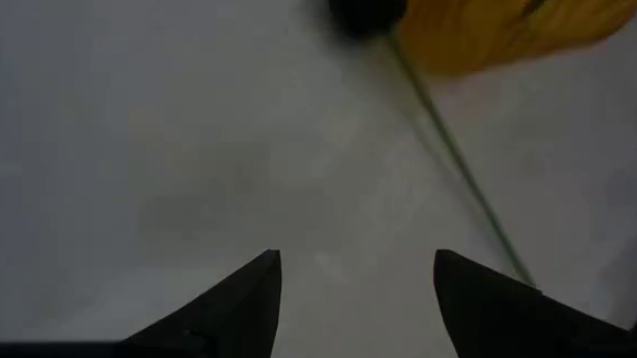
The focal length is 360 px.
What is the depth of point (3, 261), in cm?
15.4
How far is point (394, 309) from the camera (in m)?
0.20
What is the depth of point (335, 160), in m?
0.19
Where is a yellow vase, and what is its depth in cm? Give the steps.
Pixel: (462, 34)
Edges: (399, 37), (602, 37)
Size in pixels = 602 - 399 = 203 px
Actual size ~ 8.0 cm
Depth = focal length * actual size / size in pixels = 360 * 8.0 / 203 = 14.2 cm
